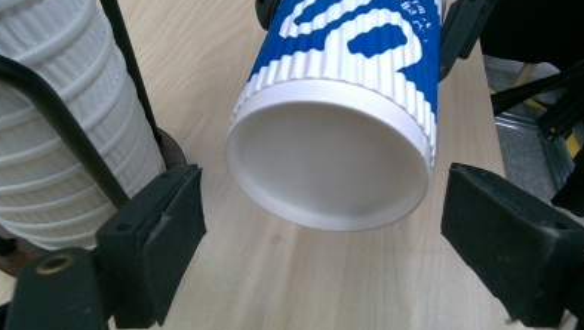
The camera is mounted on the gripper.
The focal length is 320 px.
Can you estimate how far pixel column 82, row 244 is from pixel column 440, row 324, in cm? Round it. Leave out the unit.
19
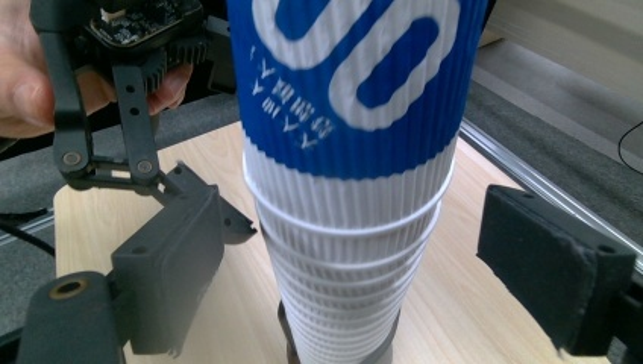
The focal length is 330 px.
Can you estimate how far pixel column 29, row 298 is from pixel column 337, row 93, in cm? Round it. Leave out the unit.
141
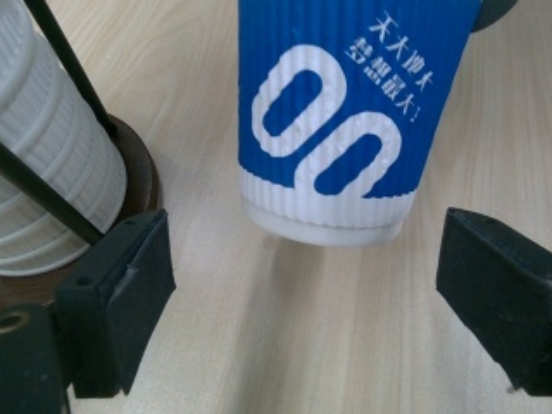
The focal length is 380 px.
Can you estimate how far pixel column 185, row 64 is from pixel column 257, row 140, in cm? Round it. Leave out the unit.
15
